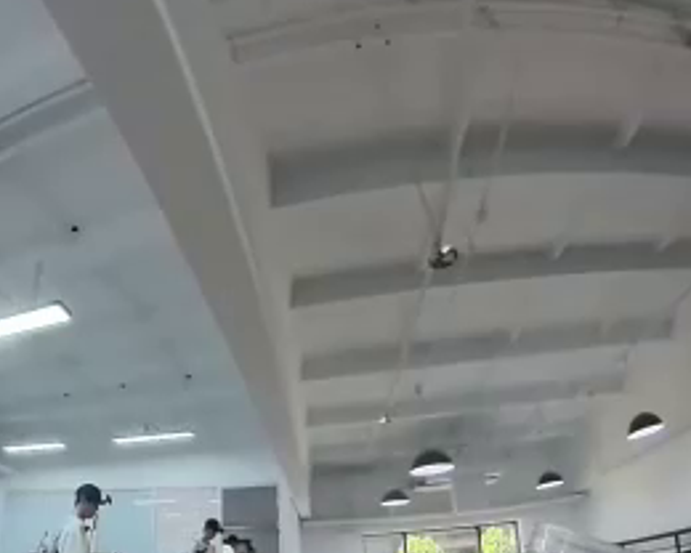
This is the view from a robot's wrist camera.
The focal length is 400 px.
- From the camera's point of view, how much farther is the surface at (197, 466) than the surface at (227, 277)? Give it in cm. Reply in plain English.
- Depth difference is 406 centimetres.
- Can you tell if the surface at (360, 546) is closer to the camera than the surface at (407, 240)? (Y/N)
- N
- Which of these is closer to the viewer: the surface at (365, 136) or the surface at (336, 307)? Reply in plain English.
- Should be the surface at (365, 136).
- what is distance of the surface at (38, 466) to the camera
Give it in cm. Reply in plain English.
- About 485 centimetres.
